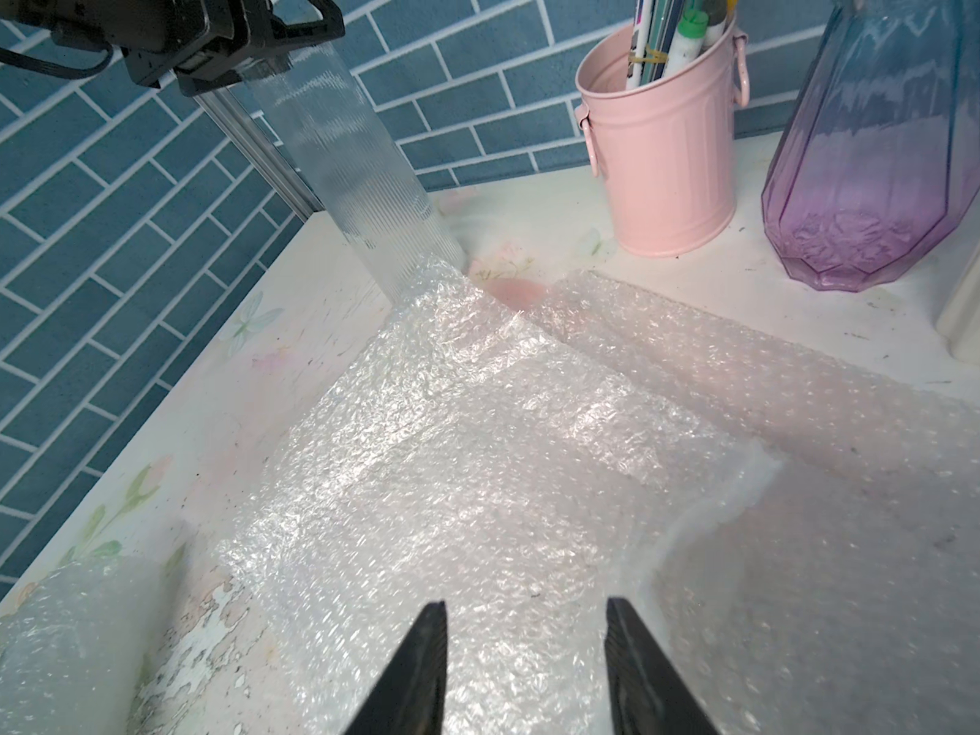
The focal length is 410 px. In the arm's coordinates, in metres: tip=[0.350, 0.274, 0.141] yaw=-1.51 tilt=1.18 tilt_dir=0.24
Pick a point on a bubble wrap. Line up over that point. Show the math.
Bubble wrap: at (486, 476)
Where the gripper would land: (627, 678)
Gap right in the image ~ -0.072 m
Gap up in the image ~ 0.103 m
Image right, in the arm's axes = (cos(yaw), sin(yaw)) = (cos(-1.51), sin(-1.51)) = (0.061, -0.998)
Image up, in the arm's axes = (-sin(yaw), cos(yaw)) = (0.998, 0.061)
Move = gap right * image right + gap up * image up = -0.072 * (0.061, -0.998) + 0.103 * (0.998, 0.061) = (0.098, 0.078) m
Target = tip + move = (0.350, 0.274) + (0.098, 0.078) = (0.448, 0.352) m
Length of the move = sqrt(0.098**2 + 0.078**2) = 0.125 m
Lined up already (within 0.02 m)? 0.125 >= 0.02, so no
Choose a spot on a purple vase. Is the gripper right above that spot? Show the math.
Purple vase: at (874, 179)
Where the gripper would land: (627, 678)
Gap right in the image ~ 0.159 m
Gap up in the image ~ 0.175 m
Image right, in the arm's axes = (cos(yaw), sin(yaw)) = (cos(-1.51), sin(-1.51)) = (0.061, -0.998)
Image up, in the arm's axes = (-sin(yaw), cos(yaw)) = (0.998, 0.061)
Move = gap right * image right + gap up * image up = 0.159 * (0.061, -0.998) + 0.175 * (0.998, 0.061) = (0.184, -0.148) m
Target = tip + move = (0.350, 0.274) + (0.184, -0.148) = (0.534, 0.126) m
Length of the move = sqrt(0.184**2 + (-0.148)**2) = 0.236 m
Lined up (within 0.02 m)? 0.236 >= 0.02, so no
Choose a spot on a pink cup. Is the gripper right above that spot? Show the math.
Pink cup: at (658, 131)
Where the gripper would land: (627, 678)
Gap right in the image ~ 0.077 m
Gap up in the image ~ 0.242 m
Image right, in the arm's axes = (cos(yaw), sin(yaw)) = (cos(-1.51), sin(-1.51)) = (0.061, -0.998)
Image up, in the arm's axes = (-sin(yaw), cos(yaw)) = (0.998, 0.061)
Move = gap right * image right + gap up * image up = 0.077 * (0.061, -0.998) + 0.242 * (0.998, 0.061) = (0.246, -0.062) m
Target = tip + move = (0.350, 0.274) + (0.246, -0.062) = (0.596, 0.212) m
Length of the move = sqrt(0.246**2 + (-0.062)**2) = 0.254 m
Lined up (within 0.02 m)? 0.254 >= 0.02, so no
